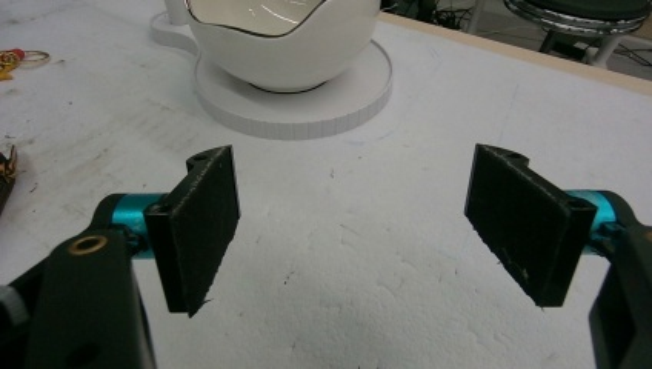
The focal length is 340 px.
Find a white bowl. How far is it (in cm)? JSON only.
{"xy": [283, 42], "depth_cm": 19.6}
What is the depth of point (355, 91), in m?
0.26
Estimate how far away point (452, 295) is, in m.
0.16
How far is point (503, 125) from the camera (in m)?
0.25
